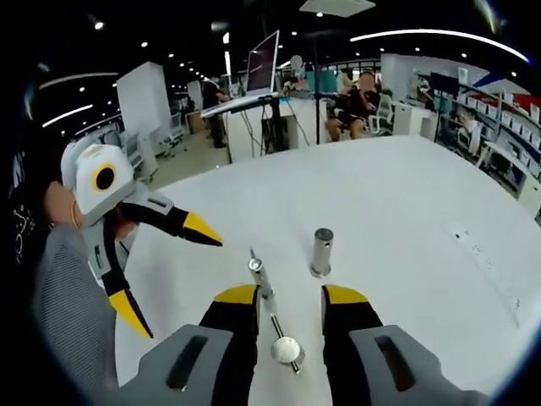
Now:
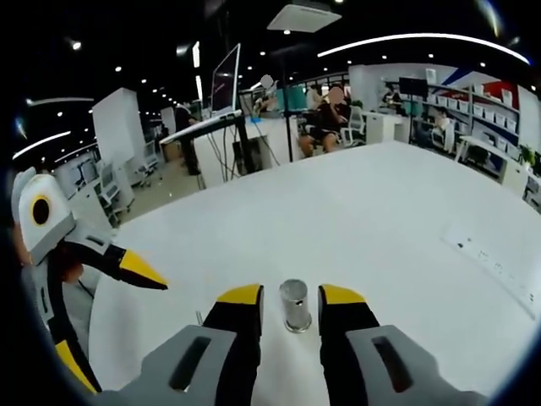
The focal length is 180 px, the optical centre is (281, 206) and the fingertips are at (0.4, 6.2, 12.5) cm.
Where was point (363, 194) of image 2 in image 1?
[381, 180]
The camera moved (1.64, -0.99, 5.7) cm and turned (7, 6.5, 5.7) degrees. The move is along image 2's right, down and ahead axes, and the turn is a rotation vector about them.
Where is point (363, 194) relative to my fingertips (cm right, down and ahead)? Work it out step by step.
In image 1: (381, 180)
Lens distortion: too large to triangulate
Estimated depth ≈ 32.8 cm
Right of the camera ≈ 16.0 cm
Down from the camera ≈ -2.3 cm
From the fingertips = (right, down, depth) − fingertips = (16.0, -2.3, 32.8) − (0.4, 6.2, 12.5) = (15.6, -8.5, 20.3) cm
Would closing now pinch that exact spot? no
